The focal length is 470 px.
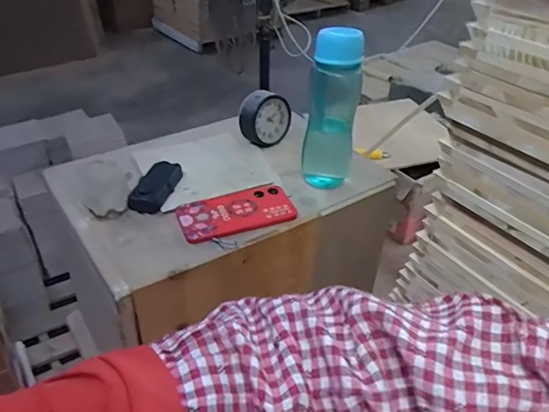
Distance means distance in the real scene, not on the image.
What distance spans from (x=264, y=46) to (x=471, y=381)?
5.569 ft

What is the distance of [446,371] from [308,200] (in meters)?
0.53

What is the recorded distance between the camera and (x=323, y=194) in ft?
2.48

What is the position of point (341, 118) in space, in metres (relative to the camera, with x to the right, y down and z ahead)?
(0.102, -0.132, 0.717)

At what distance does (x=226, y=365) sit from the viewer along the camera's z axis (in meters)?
0.24

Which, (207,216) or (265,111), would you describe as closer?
(207,216)

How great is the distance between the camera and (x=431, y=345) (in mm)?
222

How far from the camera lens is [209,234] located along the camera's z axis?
0.65 metres

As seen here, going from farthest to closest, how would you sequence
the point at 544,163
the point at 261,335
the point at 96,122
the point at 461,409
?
the point at 96,122 > the point at 544,163 > the point at 261,335 > the point at 461,409

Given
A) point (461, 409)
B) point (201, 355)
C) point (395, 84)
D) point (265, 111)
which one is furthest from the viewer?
point (395, 84)

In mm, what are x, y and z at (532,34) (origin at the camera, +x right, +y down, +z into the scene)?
(217, -145, 398)

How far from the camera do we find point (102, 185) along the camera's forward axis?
0.70m

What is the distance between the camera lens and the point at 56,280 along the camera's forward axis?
1.90 meters

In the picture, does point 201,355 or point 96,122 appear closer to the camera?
point 201,355

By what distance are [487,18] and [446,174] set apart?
0.557ft

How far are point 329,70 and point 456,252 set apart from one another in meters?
0.30

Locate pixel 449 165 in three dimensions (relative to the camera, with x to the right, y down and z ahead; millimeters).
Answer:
(193, -44, 522)

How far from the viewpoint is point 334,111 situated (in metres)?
0.73

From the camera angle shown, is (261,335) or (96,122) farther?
(96,122)

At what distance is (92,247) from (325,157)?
14.73 inches

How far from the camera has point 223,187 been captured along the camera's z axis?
0.74 metres

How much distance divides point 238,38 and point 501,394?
1.74m

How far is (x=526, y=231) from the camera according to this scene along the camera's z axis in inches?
18.65
